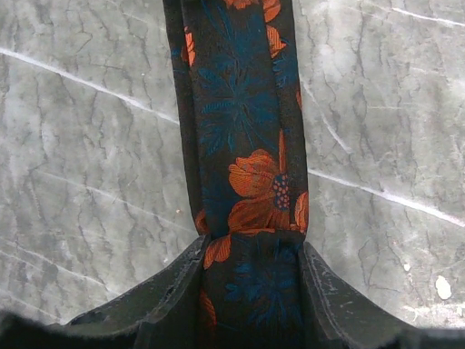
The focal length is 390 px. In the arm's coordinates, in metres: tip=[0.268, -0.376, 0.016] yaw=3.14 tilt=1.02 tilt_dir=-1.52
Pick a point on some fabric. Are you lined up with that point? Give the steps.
Fabric: pixel (231, 27)
Where the gripper would land if lowered straight down: (258, 249)
Error right in the image ≈ -0.011 m
Error up in the image ≈ 0.086 m
Image right, in the arm's axes = (cos(yaw), sin(yaw)) = (cos(3.14), sin(3.14)) = (-1.000, 0.002)
Image up, in the arm's axes = (-sin(yaw), cos(yaw)) = (-0.002, -1.000)
Move = error right × image right + error up × image up = -0.011 × (-1.000, 0.002) + 0.086 × (-0.002, -1.000) = (0.011, -0.086) m
Target = tip + move = (0.268, -0.376) + (0.011, -0.086) = (0.279, -0.462) m
Length of the move = √(0.011² + (-0.086)²) = 0.087 m
Lined up (within 0.02 m)? 0.087 ≥ 0.02, so no
